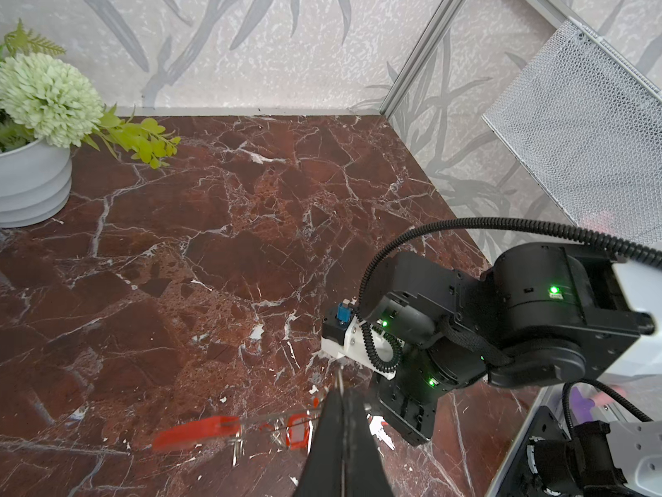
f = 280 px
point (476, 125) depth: 66.8 centimeters.
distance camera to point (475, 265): 63.4 centimeters.
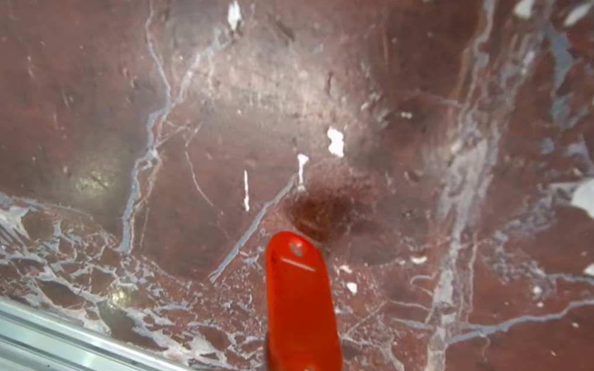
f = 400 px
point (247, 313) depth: 16.9 centimeters.
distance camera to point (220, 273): 15.9 centimeters.
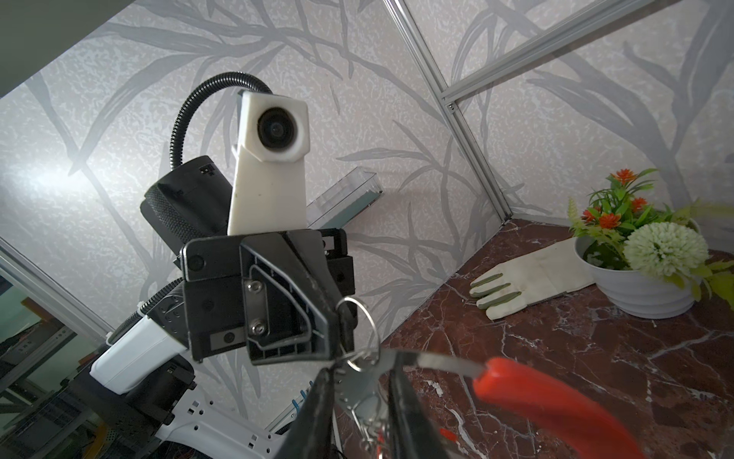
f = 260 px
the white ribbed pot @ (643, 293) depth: 36.0 centimeters.
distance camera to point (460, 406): 47.2 centimeters.
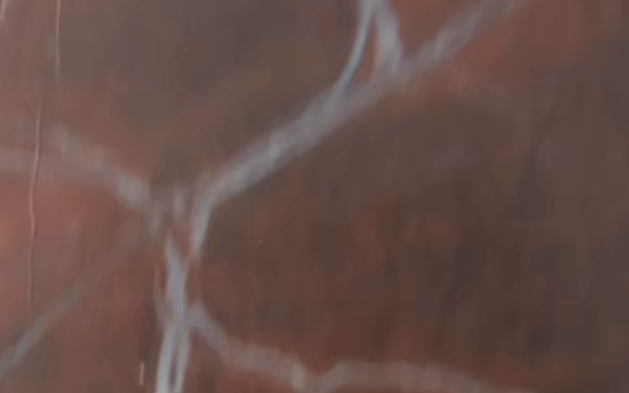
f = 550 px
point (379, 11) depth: 11.1 centimeters.
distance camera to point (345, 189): 10.7 centimeters.
